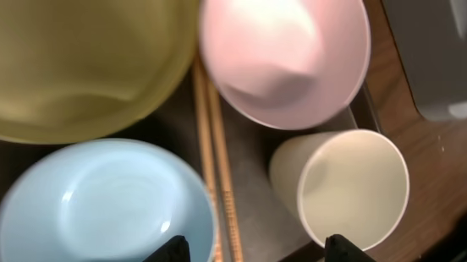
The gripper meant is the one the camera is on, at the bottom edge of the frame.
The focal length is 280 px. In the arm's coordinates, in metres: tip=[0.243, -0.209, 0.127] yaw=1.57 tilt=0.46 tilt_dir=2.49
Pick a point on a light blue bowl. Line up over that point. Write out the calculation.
Light blue bowl: at (111, 195)
Going straight down, the gripper lands at: (206, 180)
Error right in the picture ≈ -0.070 m
Error up in the picture ≈ -0.008 m
Picture right, in the arm's axes = (cos(yaw), sin(yaw)) = (cos(1.57), sin(1.57)) = (0.001, 1.000)
Picture up, in the arm's axes = (-sin(yaw), cos(yaw)) = (-1.000, 0.001)
Move = error right × picture right + error up × picture up = -0.070 × (0.001, 1.000) + (-0.008) × (-1.000, 0.001) = (0.008, -0.070) m
Goal = tip + move = (0.243, -0.209) + (0.008, -0.070) = (0.251, -0.279) m
Distance to move = √(0.008² + (-0.070)²) = 0.070 m
Already lined up (within 0.02 m)? 0.070 ≥ 0.02, so no
